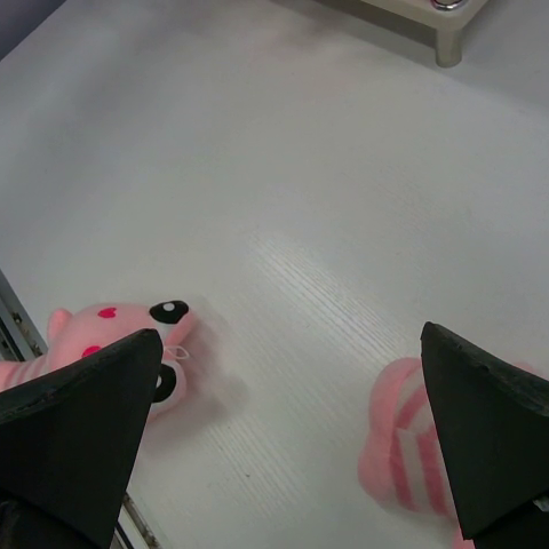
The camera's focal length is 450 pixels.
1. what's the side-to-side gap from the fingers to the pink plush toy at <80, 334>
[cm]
Left 15.6 cm.
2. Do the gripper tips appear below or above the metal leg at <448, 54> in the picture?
Below.
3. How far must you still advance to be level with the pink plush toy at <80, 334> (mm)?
Approx. 96 mm.
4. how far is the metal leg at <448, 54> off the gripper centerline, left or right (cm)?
Right 13.9 cm.
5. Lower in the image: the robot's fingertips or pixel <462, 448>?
Pixel <462, 448>.
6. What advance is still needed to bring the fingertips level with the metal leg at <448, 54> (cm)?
Approx. 34.0 cm.
